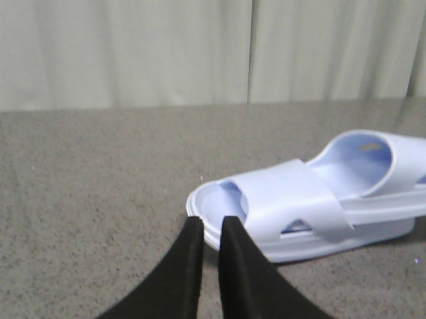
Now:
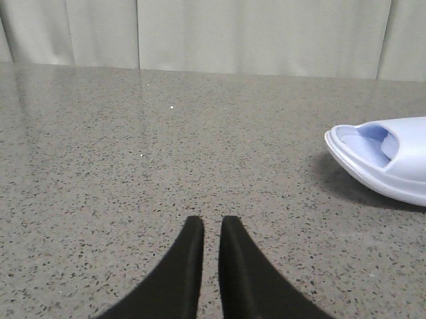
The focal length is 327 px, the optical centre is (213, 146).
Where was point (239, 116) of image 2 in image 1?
[112, 170]
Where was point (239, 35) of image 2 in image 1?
[110, 69]
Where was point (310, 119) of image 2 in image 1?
[185, 164]
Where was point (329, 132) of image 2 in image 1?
[190, 200]
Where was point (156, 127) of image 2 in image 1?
[11, 202]
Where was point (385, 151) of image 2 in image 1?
[243, 207]
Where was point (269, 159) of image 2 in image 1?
[140, 227]
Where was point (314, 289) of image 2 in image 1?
out of view
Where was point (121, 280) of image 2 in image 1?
out of view
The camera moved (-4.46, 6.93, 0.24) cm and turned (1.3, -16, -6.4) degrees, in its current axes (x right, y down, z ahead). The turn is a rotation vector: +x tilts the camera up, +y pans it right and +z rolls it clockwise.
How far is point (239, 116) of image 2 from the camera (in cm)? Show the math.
Match in image 1: (112, 170)
Lens distortion: small
With the camera's turn undone = (112, 170) rotated by (-1.3, 16, 6.4) degrees = (204, 170)
Disparity in y = 170 - 116 = 54 px
Pixels from centre = 170 - 146 = 24 px
Depth = (focal length * move down - pixels from centre * move ahead) / disparity = (327 * 6.93 - 24 * 0.24) / 54 = (2266.11 - 5.76) / 54 = 2260.35 / 54 = 41.9 cm
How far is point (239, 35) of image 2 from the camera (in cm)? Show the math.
Match in image 1: (110, 69)
Lens distortion: small
With the camera's turn undone = (110, 69) rotated by (-1.3, 16, 6.4) degrees = (213, 74)
Disparity in y = 74 - 35 = 39 px
Pixels from centre = 74 - 146 = -72 px
Depth = (focal length * move down - pixels from centre * move ahead) / disparity = (327 * 6.93 - (-72) * 0.24) / 39 = (2266.11 - (-17.28)) / 39 = 2283.39 / 39 = 58.5 cm
